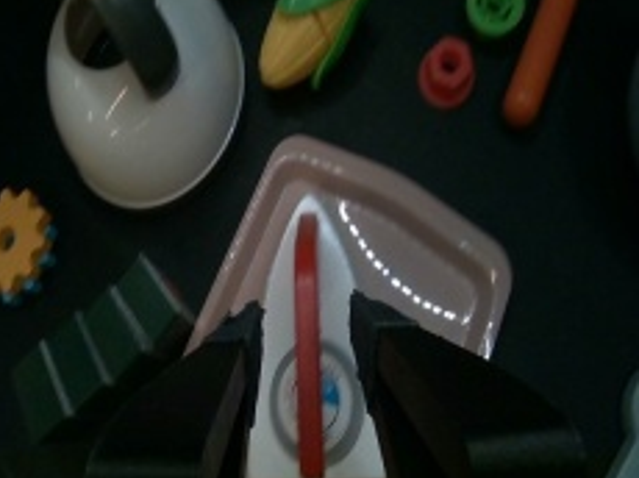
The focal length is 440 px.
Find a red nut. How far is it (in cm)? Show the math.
Position in the image: (445, 70)
Edges: (418, 73), (473, 73)
Span in pixels = 473 - 418 = 55 px
Real span ~ 3.2 cm
Depth = focal length * real span / span in pixels = 440 * 3.2 / 55 = 25.6 cm
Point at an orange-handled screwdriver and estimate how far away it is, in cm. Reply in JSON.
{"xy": [548, 23], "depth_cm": 25.7}
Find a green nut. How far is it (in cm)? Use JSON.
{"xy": [493, 1], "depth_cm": 26.9}
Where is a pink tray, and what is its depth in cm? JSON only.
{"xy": [443, 245], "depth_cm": 24.5}
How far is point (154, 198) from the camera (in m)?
0.27
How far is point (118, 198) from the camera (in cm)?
27.1
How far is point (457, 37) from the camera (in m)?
0.28
